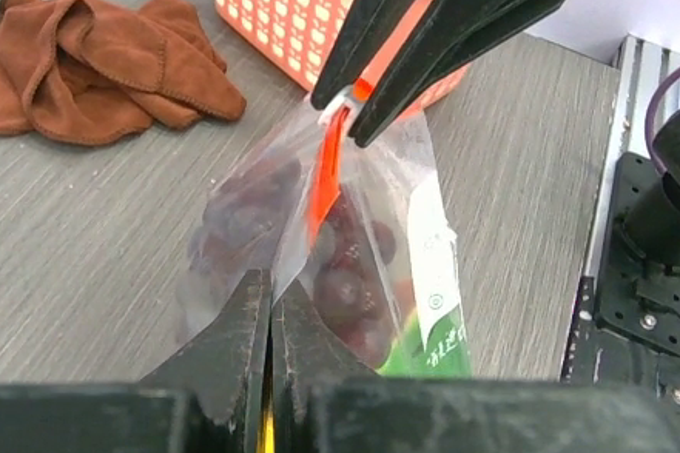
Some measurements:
**Question:** Where does the brown cloth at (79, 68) sit, left or right, with respect to the gripper?
**Answer:** left

**Question:** would 500 millimetres of forward travel leave the gripper short of the brown cloth
True or false?
**Answer:** false

